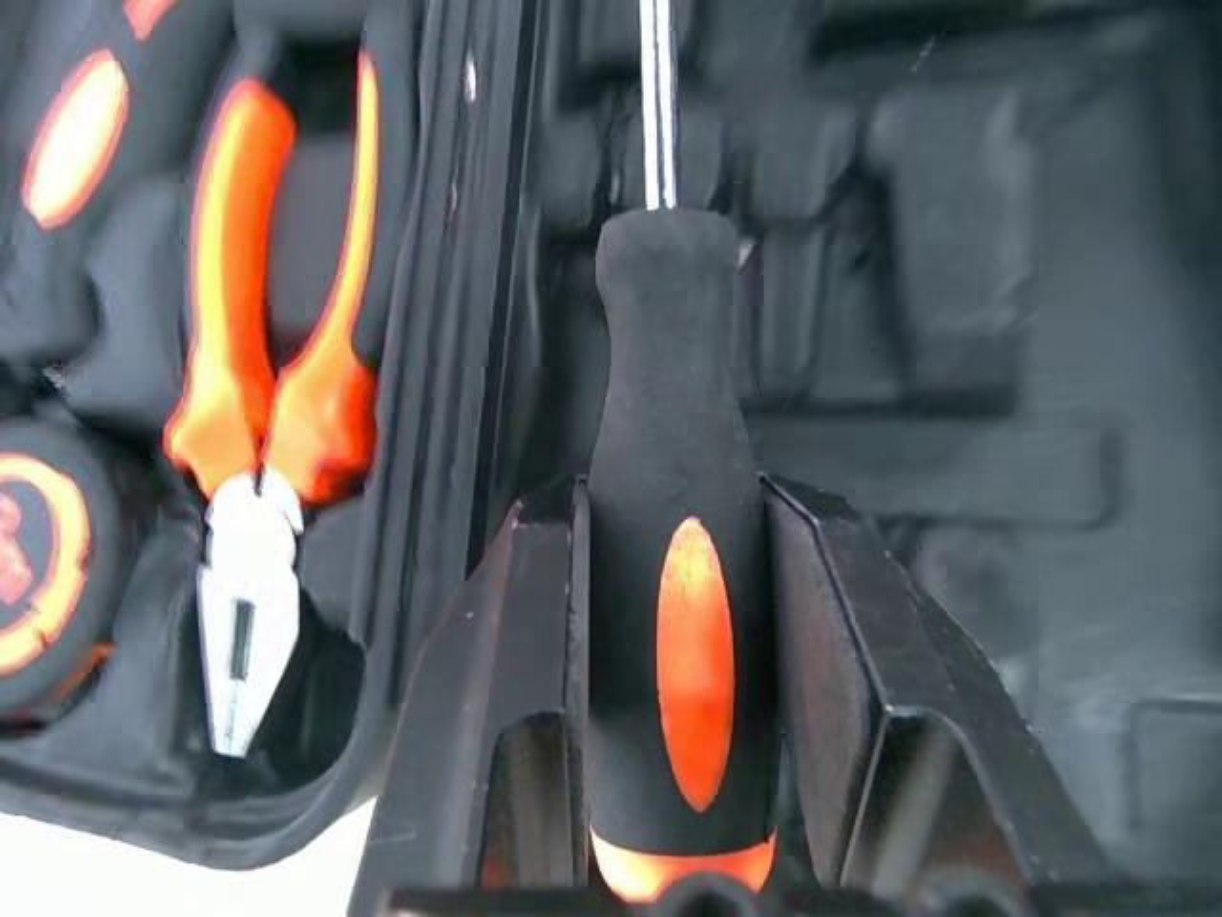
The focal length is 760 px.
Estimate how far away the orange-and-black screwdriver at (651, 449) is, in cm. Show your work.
Physical span ~ 1.7 cm
Edge pixels: (596, 449), (749, 450)
Apparent span = sqrt((749 - 596)**2 + (450 - 449)**2) = 153 px
Depth = focal length * physical span / apparent span = 760 * 1.7 / 153 = 8.4 cm
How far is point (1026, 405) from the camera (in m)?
0.12
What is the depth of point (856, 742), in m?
0.06
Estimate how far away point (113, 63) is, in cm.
17.3
